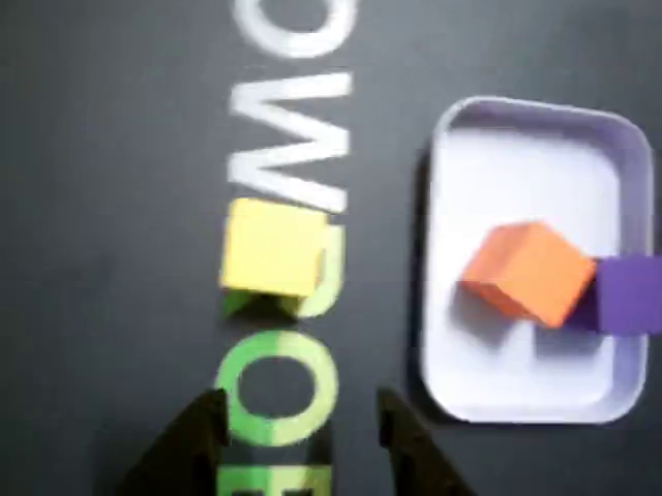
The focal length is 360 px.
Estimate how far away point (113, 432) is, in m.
0.125
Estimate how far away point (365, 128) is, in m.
0.137
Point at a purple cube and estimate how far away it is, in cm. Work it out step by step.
Pixel: (622, 304)
Opposite edges: (613, 257), (613, 334)
Size in pixels = 334 - 257 = 77 px
Physical size ≈ 2.6 cm
Distance from the camera = focal length * physical size / size in pixels = 360 * 2.6 / 77 = 12.2 cm
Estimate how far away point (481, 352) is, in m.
0.143
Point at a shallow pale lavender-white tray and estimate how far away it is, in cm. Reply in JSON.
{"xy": [513, 160], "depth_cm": 14.3}
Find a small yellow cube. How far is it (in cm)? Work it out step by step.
Pixel: (274, 240)
Opposite edges: (266, 292), (279, 203)
Size in pixels = sqrt((279 - 266)^2 + (292 - 203)^2) = 90 px
Physical size ≈ 2.7 cm
Distance from the camera = focal length * physical size / size in pixels = 360 * 2.7 / 90 = 10.8 cm
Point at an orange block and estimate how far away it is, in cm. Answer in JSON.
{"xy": [528, 271], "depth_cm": 12.0}
